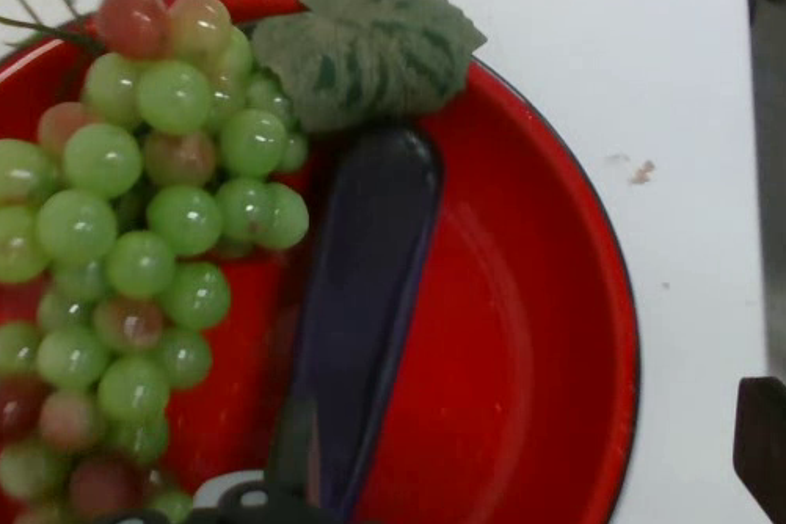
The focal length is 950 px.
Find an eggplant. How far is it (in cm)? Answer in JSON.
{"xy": [361, 308], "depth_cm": 29.5}
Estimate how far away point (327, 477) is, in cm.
27.6
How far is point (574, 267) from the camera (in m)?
0.317
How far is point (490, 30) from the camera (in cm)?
37.8
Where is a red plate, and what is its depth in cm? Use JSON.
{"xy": [526, 371], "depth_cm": 32.4}
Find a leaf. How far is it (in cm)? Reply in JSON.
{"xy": [361, 54], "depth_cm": 30.6}
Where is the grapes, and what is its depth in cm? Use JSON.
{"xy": [124, 275], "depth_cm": 25.4}
